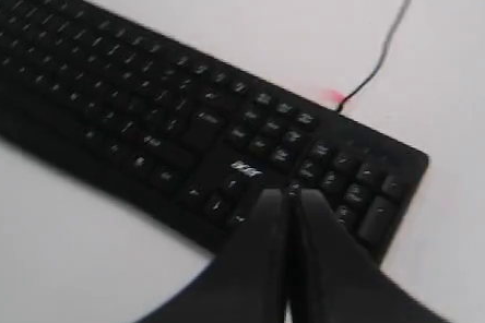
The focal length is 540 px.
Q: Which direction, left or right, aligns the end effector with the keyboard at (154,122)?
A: Left, no doubt.
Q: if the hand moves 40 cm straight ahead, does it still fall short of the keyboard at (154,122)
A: no
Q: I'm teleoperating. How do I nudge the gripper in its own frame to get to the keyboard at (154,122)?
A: Go 9.8 cm to the left, 8.4 cm down and 28.8 cm forward.
